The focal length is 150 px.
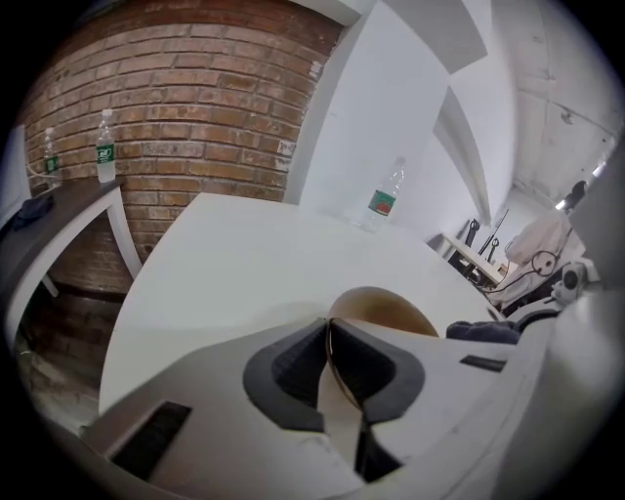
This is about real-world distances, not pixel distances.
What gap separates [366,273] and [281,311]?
0.525 feet

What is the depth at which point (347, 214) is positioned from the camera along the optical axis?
1.548 feet

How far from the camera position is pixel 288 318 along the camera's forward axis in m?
0.137

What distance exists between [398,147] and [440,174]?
2.814ft

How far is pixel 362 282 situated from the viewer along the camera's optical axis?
0.222 meters

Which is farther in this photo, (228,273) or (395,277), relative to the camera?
(395,277)

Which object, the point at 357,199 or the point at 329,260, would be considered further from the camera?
the point at 357,199

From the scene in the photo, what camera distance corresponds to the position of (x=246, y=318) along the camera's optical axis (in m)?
0.121

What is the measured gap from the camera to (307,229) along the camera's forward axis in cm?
30.5

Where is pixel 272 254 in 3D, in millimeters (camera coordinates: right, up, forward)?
(-66, -11, 206)

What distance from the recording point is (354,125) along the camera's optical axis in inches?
12.52

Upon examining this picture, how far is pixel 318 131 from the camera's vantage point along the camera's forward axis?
1.047 ft

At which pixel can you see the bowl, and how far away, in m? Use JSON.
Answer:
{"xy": [392, 311], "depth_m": 0.142}

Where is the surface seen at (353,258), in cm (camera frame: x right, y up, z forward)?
(6.4, -2.1, 27.2)

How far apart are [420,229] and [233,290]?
148.0 cm

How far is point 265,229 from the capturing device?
9.92 inches

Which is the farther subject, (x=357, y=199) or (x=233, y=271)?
(x=357, y=199)

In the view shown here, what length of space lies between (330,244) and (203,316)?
0.229m
